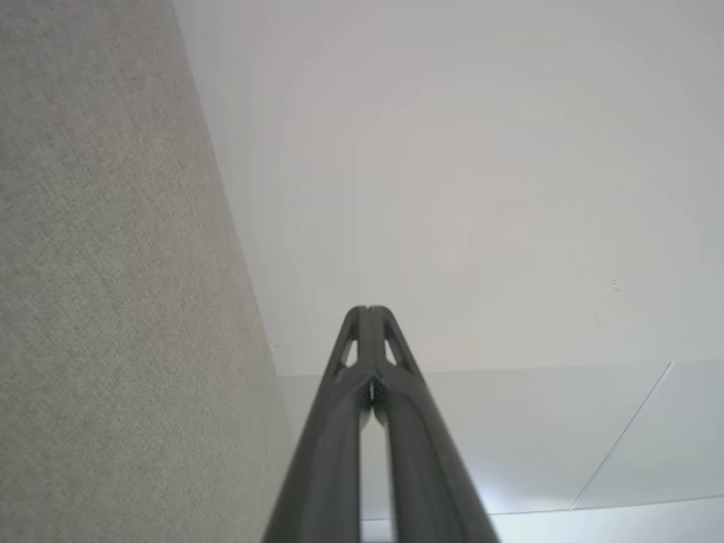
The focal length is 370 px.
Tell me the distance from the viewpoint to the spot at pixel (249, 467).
37.8 centimeters
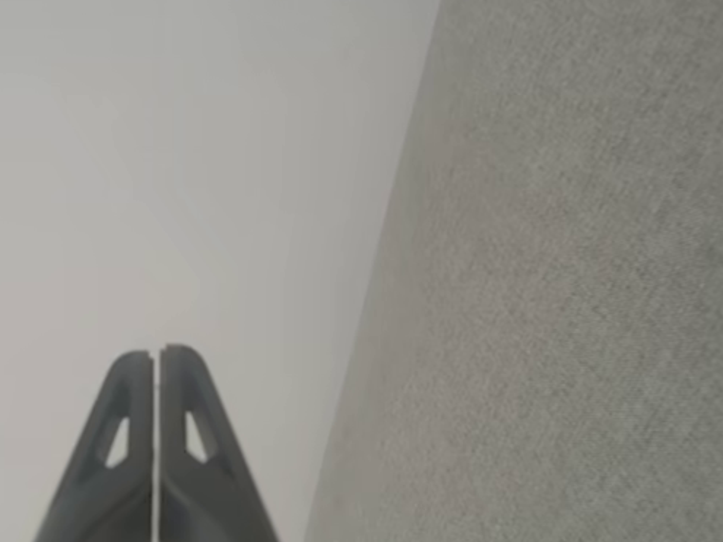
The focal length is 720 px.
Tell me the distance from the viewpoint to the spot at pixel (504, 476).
27.8 centimeters
